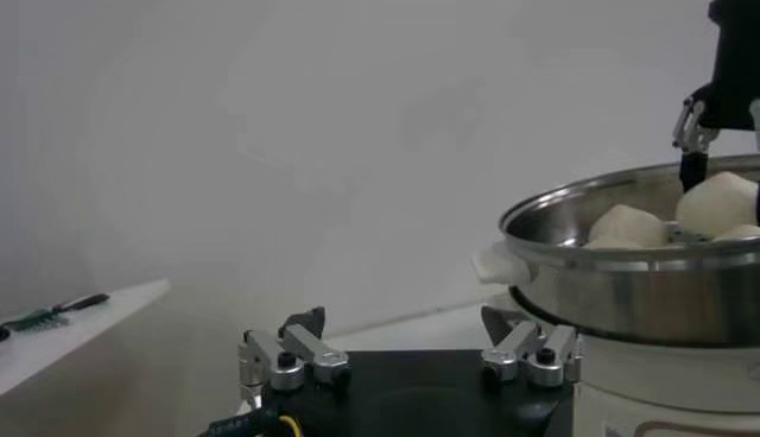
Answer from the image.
Input: Is the breadth of the handle at column 500, row 266 smaller than 0.08 metres? (yes/no)
Output: yes
